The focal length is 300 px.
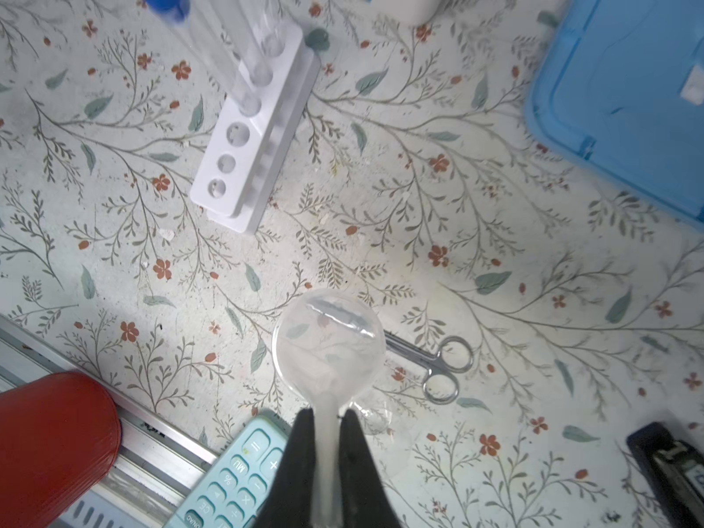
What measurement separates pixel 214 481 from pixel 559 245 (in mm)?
353

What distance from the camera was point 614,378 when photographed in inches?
10.91

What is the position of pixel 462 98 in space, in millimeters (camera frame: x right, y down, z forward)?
(95, -135, 262)

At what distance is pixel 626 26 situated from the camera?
25.9cm

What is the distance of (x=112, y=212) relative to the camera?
255mm

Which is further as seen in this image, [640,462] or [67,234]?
[640,462]

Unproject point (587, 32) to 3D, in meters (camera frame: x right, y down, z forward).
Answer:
(0.194, -0.180, 0.258)

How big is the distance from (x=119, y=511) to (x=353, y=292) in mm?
292

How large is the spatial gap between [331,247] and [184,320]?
5.86 inches

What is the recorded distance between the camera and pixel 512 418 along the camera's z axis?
276mm

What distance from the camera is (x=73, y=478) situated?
0.214 m

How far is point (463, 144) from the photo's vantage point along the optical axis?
26.4 centimetres

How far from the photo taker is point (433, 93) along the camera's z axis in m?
0.261

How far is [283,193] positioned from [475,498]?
307mm

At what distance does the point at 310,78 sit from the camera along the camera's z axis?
9.84 inches

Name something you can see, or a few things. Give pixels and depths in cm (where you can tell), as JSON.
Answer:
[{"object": "tabletop", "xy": [378, 206], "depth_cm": 26.4}, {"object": "clear funnel", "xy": [328, 348]}]

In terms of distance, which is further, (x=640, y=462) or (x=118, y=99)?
(x=640, y=462)
